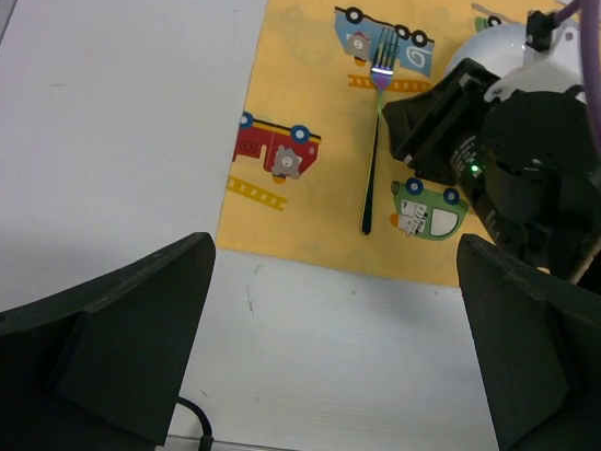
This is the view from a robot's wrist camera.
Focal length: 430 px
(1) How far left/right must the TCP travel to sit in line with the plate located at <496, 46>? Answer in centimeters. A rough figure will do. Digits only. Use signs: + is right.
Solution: +16
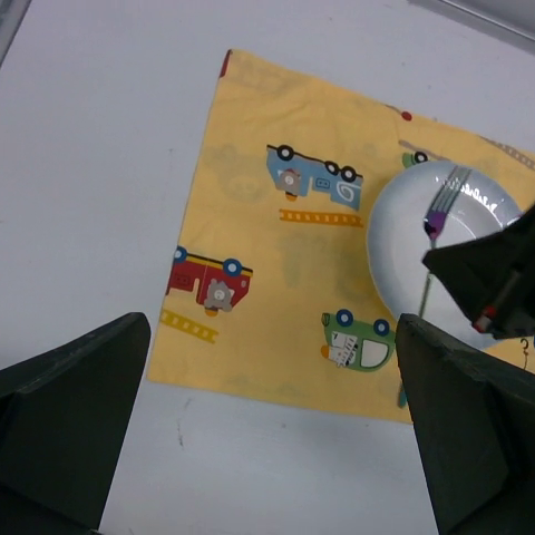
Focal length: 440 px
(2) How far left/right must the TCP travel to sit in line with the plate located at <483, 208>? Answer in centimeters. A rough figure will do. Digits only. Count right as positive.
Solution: +23
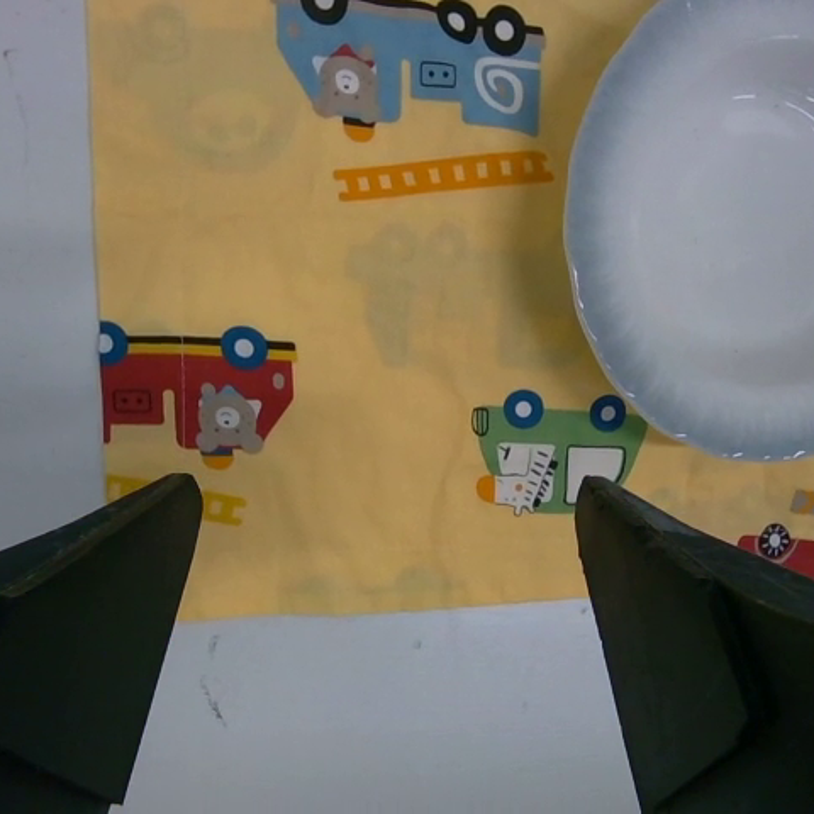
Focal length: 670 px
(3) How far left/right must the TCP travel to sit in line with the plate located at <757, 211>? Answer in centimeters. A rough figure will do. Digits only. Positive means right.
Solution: +16
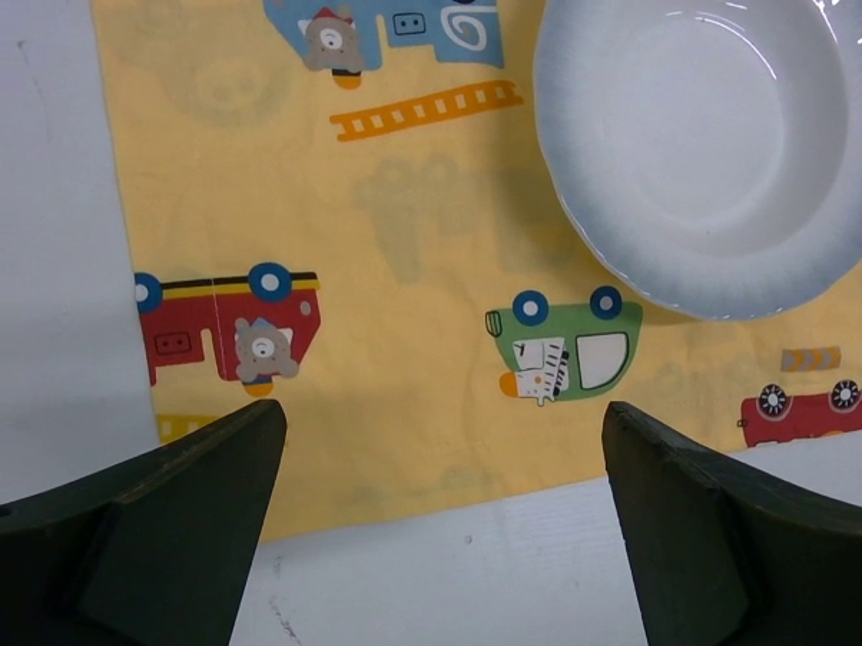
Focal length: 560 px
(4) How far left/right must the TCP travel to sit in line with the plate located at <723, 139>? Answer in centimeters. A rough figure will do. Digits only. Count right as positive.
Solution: +14
